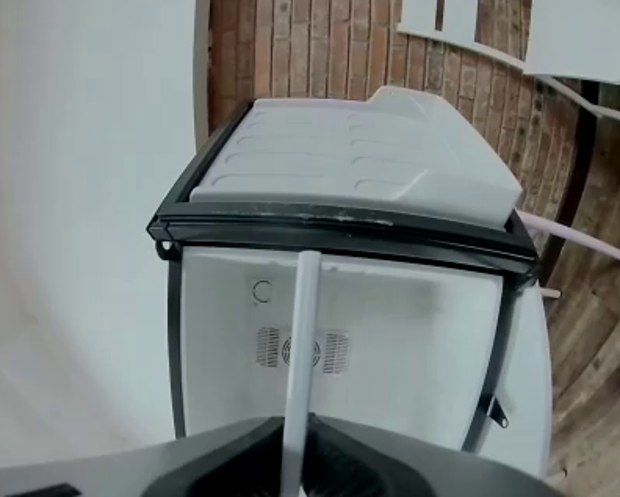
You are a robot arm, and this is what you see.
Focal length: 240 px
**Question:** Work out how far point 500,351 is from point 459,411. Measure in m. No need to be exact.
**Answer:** 0.11

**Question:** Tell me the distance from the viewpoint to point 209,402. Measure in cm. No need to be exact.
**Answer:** 32

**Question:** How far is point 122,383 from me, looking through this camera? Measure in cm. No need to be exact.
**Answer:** 117

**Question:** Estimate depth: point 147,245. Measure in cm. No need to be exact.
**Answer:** 80

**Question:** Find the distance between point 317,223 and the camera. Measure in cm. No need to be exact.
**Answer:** 23

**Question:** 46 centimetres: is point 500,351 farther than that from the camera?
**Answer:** no

